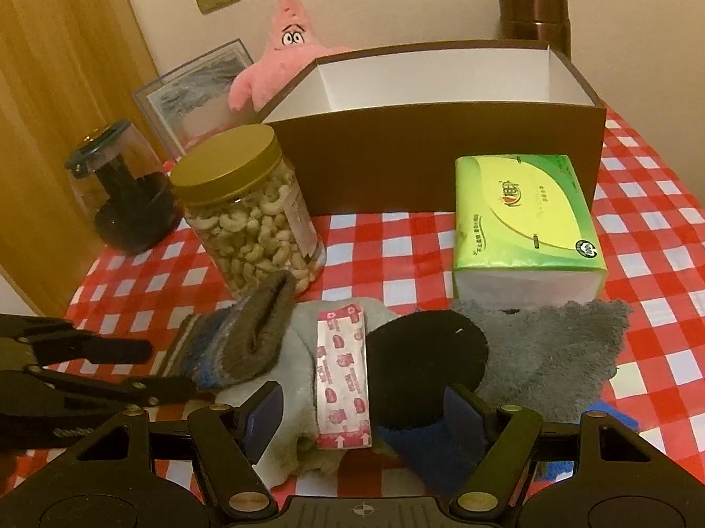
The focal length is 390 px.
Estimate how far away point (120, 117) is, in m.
0.529
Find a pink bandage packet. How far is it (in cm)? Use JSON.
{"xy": [342, 397], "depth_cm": 21.4}
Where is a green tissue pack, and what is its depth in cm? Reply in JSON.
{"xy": [527, 247], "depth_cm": 21.9}
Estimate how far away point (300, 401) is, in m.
0.215
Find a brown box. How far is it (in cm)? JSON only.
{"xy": [373, 127], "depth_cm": 32.2}
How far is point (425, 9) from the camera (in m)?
0.528
